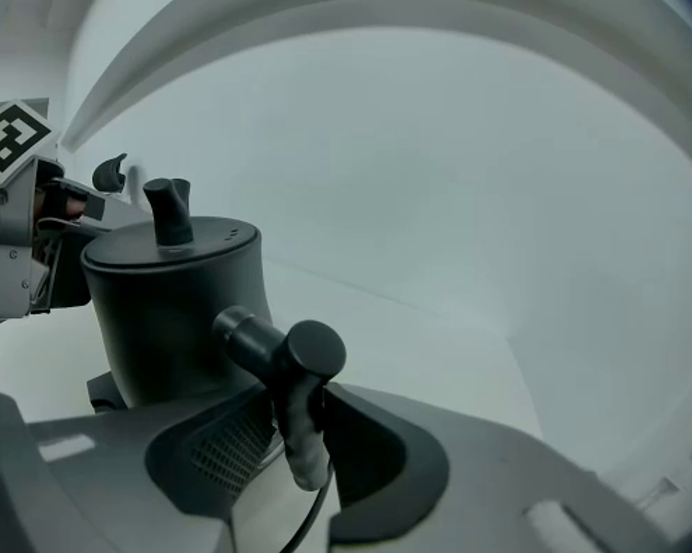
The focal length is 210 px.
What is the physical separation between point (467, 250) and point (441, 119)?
23.7cm

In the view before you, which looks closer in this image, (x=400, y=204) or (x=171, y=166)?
(x=400, y=204)

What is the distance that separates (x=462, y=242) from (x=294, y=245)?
357mm

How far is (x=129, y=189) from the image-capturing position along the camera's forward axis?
662mm

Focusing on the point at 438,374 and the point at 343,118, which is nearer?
the point at 438,374

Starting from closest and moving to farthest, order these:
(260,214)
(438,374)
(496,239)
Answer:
(438,374) → (496,239) → (260,214)

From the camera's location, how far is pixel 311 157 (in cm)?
40.5

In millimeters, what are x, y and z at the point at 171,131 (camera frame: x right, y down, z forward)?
(-569, -508, 481)

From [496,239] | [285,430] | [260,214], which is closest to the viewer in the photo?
[285,430]

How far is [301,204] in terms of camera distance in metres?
0.450

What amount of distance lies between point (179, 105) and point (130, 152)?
475 millimetres

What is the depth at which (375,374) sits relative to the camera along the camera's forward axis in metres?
0.275

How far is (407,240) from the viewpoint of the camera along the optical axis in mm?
409

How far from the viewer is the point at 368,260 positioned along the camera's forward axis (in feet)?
1.471

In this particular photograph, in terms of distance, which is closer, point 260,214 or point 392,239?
point 392,239

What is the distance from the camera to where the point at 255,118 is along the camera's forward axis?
1.319 feet

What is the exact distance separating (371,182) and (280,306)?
0.960ft

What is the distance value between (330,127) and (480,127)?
0.274 meters

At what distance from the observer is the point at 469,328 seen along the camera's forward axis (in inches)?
16.25

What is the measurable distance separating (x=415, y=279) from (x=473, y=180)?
21.2 centimetres

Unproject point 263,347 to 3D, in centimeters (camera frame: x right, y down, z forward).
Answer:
(-3.2, 2.8, 7.7)

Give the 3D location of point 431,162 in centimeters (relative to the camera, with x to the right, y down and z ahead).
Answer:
(15.6, -19.9, 34.7)

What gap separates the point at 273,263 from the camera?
1.704 ft
